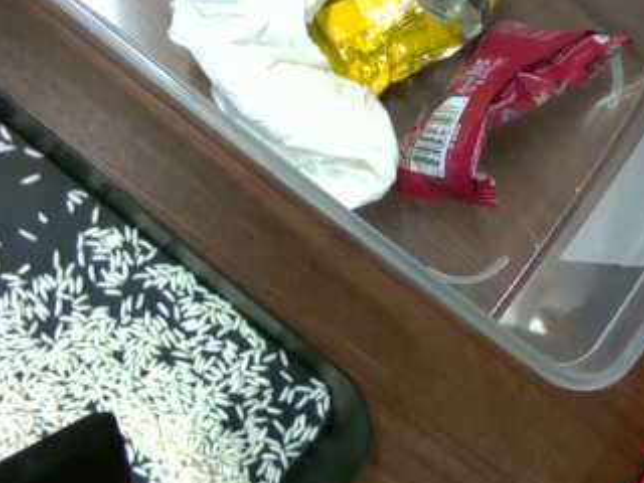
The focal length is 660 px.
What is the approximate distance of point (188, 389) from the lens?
268 mm

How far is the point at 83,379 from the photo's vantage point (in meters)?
0.266

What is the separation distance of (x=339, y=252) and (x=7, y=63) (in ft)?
0.479

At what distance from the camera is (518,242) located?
0.929 ft

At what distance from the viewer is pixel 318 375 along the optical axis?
27.0cm

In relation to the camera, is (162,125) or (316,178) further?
(162,125)

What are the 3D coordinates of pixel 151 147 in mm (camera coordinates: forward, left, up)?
(276, 66, 38)

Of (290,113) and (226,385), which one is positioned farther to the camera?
(226,385)

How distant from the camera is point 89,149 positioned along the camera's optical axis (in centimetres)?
27.4

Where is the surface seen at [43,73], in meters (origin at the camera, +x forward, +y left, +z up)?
(0.274, 0.106, 0.066)

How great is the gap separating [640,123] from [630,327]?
0.137 meters

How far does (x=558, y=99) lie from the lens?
0.289 meters

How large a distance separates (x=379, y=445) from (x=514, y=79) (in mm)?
159

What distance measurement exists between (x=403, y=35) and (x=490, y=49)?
3.6 centimetres

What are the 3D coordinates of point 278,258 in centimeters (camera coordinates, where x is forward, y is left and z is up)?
(27.7, 1.6, -0.7)

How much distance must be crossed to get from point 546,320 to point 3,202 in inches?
8.60

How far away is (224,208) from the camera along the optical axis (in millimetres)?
276

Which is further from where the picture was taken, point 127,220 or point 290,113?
point 127,220

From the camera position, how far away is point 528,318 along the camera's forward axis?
0.279m

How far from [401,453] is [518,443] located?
0.172 ft

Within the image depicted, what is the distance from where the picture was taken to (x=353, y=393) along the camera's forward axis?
0.257 meters
